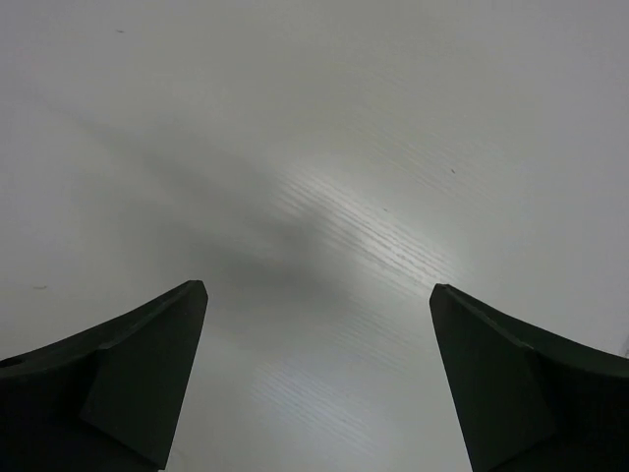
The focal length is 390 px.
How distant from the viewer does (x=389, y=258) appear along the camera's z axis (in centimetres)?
31.5

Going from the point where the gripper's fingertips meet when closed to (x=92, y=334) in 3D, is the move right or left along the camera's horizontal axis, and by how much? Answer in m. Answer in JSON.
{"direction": "left", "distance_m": 0.054}

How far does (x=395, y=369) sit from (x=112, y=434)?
26.5 centimetres

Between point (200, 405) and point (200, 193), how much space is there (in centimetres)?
17.4

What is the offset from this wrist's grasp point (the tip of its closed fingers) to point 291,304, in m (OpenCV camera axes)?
(-0.022, 0.030, 0.166)

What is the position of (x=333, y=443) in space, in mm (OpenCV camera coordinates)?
(10, 170, 322)

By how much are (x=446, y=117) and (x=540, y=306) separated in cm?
17.4

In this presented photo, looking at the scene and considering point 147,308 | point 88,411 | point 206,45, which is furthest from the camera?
point 206,45

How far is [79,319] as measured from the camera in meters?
0.310

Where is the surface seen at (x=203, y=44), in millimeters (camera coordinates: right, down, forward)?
(-93, -154, 302)

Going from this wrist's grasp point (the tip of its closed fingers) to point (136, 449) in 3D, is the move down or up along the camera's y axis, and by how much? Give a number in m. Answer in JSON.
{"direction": "down", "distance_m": 0.032}

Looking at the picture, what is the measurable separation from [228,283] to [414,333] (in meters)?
0.157

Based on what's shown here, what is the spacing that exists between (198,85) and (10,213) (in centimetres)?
18.1

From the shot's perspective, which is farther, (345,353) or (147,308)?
(345,353)

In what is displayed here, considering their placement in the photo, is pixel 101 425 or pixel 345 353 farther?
pixel 345 353

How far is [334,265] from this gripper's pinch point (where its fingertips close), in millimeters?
166

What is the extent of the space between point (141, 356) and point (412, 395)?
0.271 meters

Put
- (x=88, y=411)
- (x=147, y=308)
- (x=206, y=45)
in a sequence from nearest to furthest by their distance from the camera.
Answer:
(x=88, y=411)
(x=147, y=308)
(x=206, y=45)

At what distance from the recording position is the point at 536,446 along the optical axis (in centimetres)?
8.0

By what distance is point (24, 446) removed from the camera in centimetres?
6.2

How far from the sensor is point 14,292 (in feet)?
1.008

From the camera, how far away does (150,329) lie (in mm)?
106

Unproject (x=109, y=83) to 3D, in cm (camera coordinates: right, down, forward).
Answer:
(-16.7, -12.4, 30.1)

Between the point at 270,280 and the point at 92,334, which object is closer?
the point at 92,334

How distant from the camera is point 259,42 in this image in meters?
0.303

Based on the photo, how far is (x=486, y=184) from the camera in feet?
1.029

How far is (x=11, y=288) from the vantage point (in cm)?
30.7
